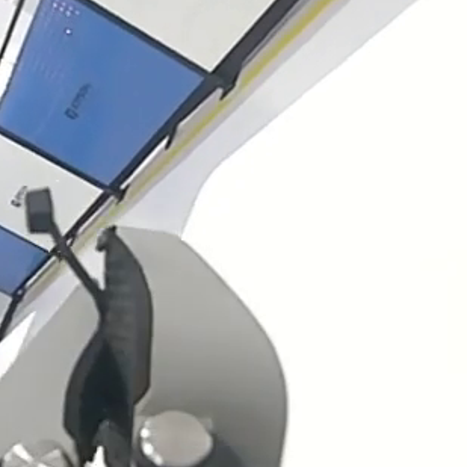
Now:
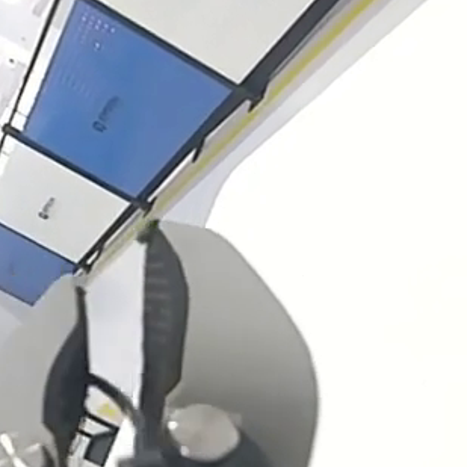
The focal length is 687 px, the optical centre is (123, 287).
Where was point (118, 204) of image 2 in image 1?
[91, 192]
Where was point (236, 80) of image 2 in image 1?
[208, 68]
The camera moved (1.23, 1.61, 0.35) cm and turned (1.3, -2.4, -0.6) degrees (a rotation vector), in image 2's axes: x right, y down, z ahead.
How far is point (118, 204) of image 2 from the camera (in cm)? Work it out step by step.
Same point in image 1: (91, 192)
Lens distortion: small
With the camera's turn undone = (91, 192) rotated by (-1.3, 2.4, 0.6) degrees = (121, 208)
Parallax in y = 208 - 204 = 4 px, too small to triangulate
Depth by eye ≈ 415.5 cm
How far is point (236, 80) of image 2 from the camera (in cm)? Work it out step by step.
Same point in image 1: (208, 68)
Lens distortion: small
With the camera's turn undone = (208, 68) rotated by (-1.3, 2.4, 0.6) degrees = (239, 85)
Parallax in y = 85 - 80 = 5 px, too small to triangulate
Depth by eye ≈ 309.1 cm
